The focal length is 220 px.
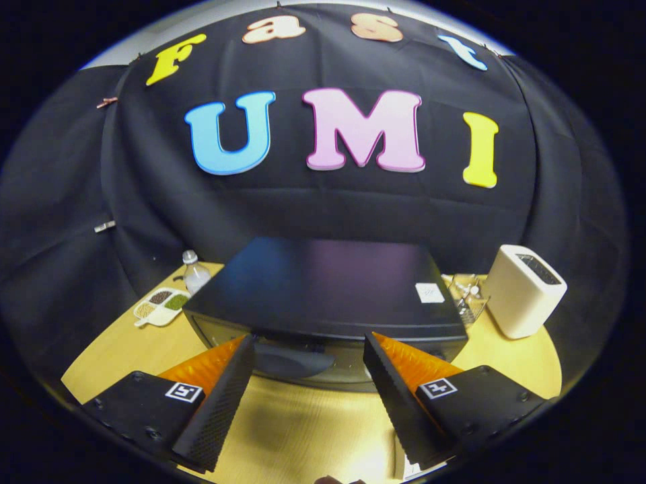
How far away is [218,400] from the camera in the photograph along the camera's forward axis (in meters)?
0.06

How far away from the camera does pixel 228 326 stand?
0.20 meters

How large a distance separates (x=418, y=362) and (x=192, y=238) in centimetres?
87.8

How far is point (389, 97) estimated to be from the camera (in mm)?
540

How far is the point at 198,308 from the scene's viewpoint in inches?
8.13

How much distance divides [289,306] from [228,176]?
0.64m

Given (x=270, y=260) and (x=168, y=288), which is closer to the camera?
(x=270, y=260)

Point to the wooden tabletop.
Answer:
(126,349)

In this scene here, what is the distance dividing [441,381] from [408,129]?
0.75 meters

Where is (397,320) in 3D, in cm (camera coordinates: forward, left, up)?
(19.4, -7.4, -8.7)

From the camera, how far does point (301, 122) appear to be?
1.976 feet

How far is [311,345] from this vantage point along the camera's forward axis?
0.609 ft

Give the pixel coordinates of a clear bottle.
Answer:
(195, 271)

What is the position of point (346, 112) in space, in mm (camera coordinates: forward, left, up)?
(579, -81, 468)

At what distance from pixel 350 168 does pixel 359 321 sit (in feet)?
1.91

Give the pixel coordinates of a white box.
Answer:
(523, 290)

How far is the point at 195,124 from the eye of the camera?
0.59 m

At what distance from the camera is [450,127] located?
22.17 inches

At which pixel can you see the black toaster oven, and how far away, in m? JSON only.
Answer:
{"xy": [328, 289], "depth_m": 0.248}

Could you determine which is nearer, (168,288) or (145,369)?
(145,369)

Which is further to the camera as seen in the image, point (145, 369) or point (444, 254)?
point (444, 254)
